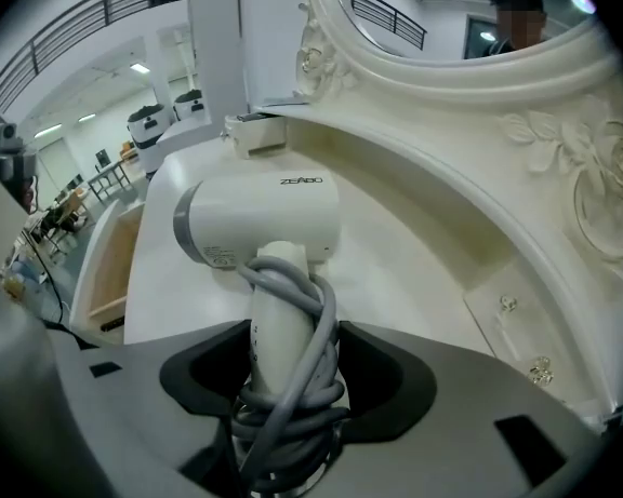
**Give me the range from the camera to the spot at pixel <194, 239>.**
That's 10.0 centimetres.

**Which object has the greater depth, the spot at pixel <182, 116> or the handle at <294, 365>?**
I'd go with the spot at pixel <182, 116>.

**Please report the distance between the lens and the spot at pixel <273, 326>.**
7.8 centimetres, roughly.

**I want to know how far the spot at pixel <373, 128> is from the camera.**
The depth is 17.6 centimetres.

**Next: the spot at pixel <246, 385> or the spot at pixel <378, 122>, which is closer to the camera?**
The spot at pixel <246, 385>.

